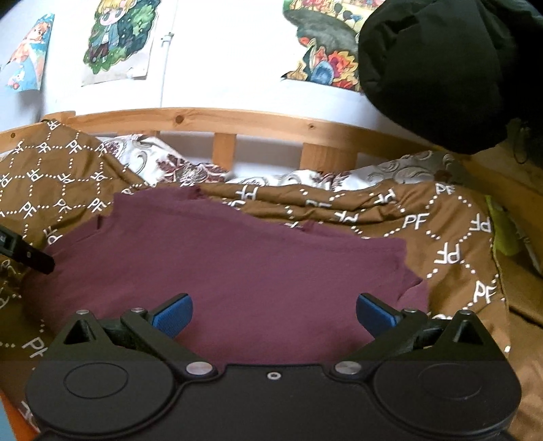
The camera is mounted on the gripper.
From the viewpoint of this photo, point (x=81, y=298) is 8.1 in away.
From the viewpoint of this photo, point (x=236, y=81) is 19.9 in away.
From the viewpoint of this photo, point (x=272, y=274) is 10.8 in away.
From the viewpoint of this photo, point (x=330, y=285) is 10.1 in away.
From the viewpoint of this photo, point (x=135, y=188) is 15.9 in away.
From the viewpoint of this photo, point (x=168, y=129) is 19.5 in away.
